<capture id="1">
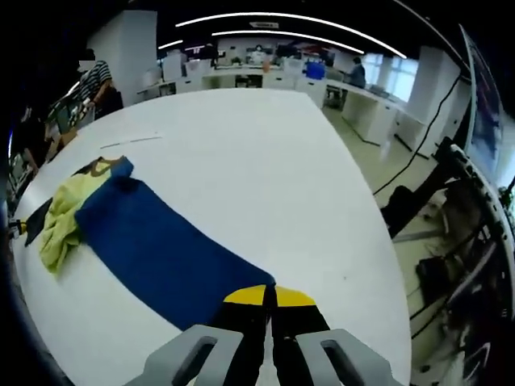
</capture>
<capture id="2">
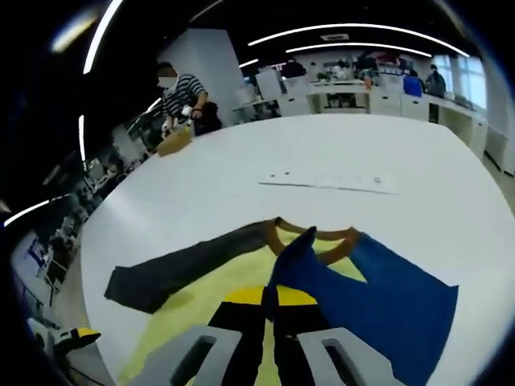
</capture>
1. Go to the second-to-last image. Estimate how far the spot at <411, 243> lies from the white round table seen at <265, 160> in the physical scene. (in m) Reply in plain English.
The real-world distance between the white round table seen at <265, 160> and the spot at <411, 243> is approximately 1.586 m.
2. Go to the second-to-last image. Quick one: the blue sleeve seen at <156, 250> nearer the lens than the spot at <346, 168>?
yes
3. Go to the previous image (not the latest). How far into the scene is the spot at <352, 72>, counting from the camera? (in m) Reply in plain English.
The distance between the lens and the spot at <352, 72> is 2.755 m.
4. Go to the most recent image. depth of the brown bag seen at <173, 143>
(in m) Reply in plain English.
Relative to the camera, the brown bag seen at <173, 143> sits at a depth of 0.974 m.
